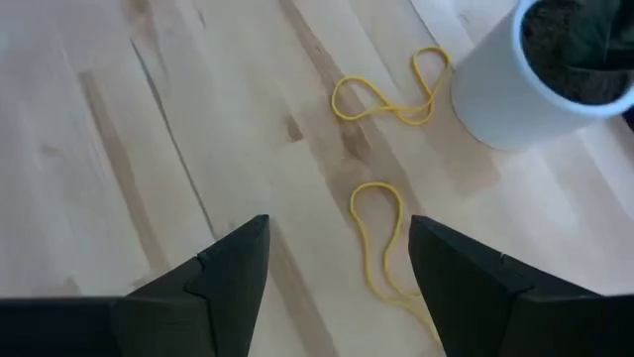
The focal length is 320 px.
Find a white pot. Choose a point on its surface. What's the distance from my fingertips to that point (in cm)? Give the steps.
Where the fingertips would meet: at (347, 232), depth ≈ 10.9 cm
White pot: at (511, 112), depth ≈ 21.3 cm
Forward = object depth − fingertip depth = 21.3 − 10.9 = 10.4 cm
Right of the fingertips ≈ 12.0 cm
Down from the fingertips ≈ -6.2 cm
Distance = √(forward² + right² + down²) = √(10.4² + 12.0² + (-6.2)²) = 17.0 cm
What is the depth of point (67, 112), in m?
0.224
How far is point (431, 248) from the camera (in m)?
0.090
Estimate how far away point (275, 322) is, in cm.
21.2
